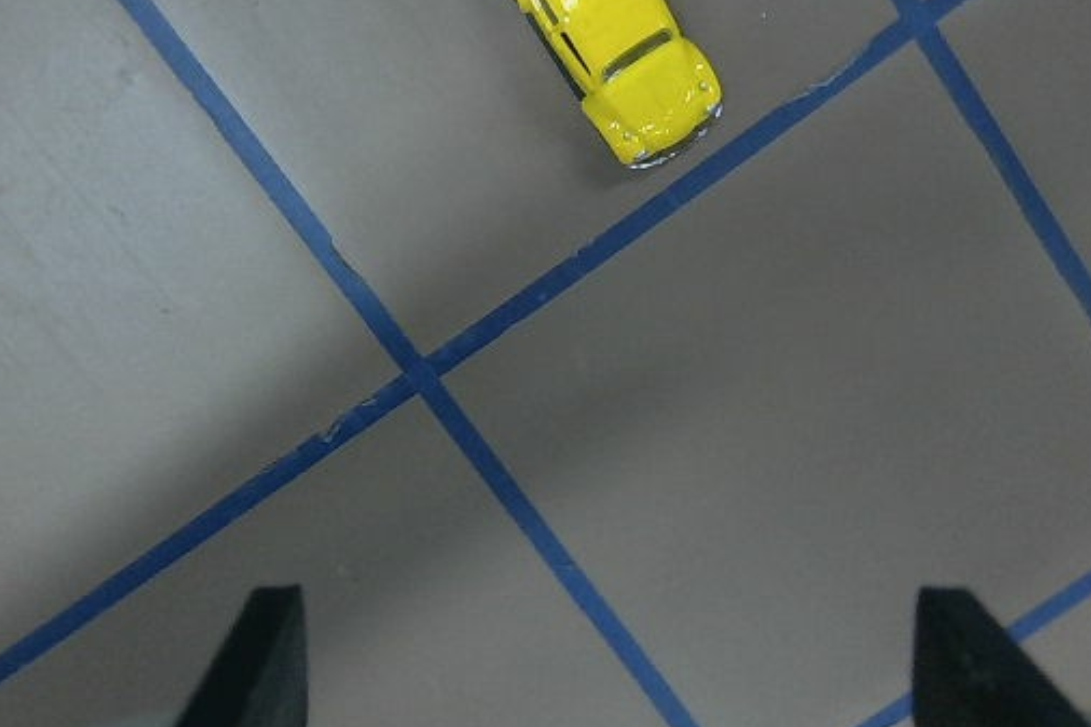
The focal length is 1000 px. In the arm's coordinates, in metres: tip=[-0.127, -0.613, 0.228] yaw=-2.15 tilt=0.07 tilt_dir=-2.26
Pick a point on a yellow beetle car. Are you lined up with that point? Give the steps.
Yellow beetle car: pixel (643, 83)
Where the gripper would land: (516, 325)
Offset right in the picture ~ 0.046 m
Offset up in the picture ~ 0.094 m
Picture right, in the arm's axes = (cos(yaw), sin(yaw)) = (cos(-2.15), sin(-2.15)) = (-0.547, -0.837)
Picture up, in the arm's axes = (-sin(yaw), cos(yaw)) = (0.837, -0.547)
Move = offset right * picture right + offset up * picture up = 0.046 * (-0.547, -0.837) + 0.094 * (0.837, -0.547) = (0.054, -0.090) m
Target = tip + move = (-0.127, -0.613) + (0.054, -0.090) = (-0.073, -0.703) m
Length of the move = sqrt(0.054**2 + (-0.090)**2) = 0.105 m
Lined up (within 0.02 m)? 0.105 >= 0.02, so no
